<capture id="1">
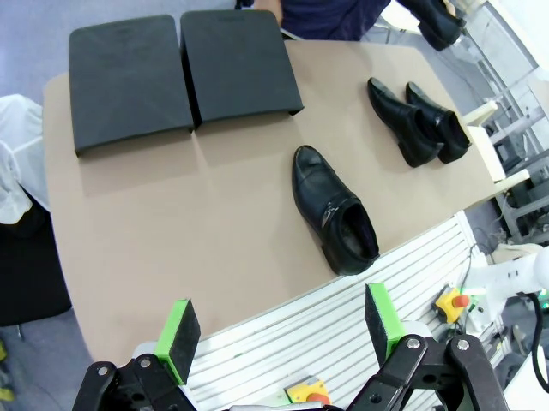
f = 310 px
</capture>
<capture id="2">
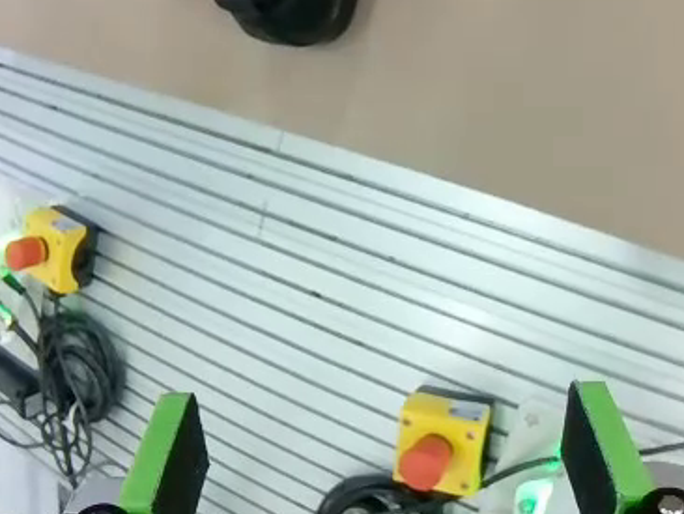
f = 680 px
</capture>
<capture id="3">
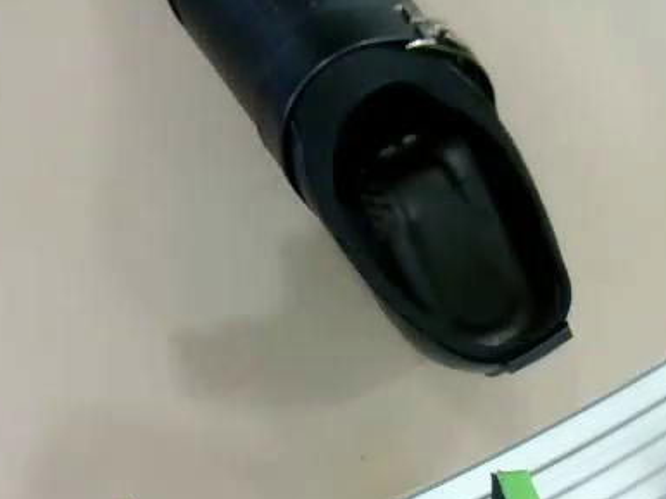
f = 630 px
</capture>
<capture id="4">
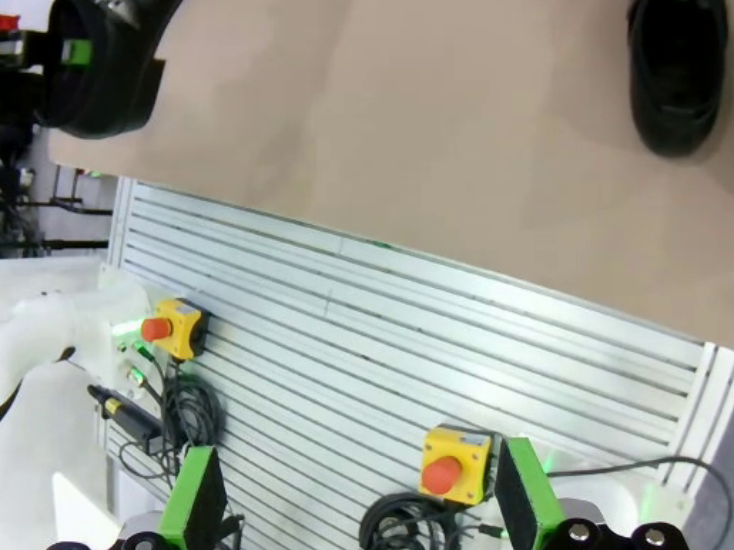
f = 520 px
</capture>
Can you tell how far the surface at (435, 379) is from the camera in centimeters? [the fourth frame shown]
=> 63.8
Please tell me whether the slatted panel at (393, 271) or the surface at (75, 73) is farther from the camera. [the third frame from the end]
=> surface at (75, 73)
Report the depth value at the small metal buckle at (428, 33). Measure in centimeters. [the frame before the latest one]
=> 20.1
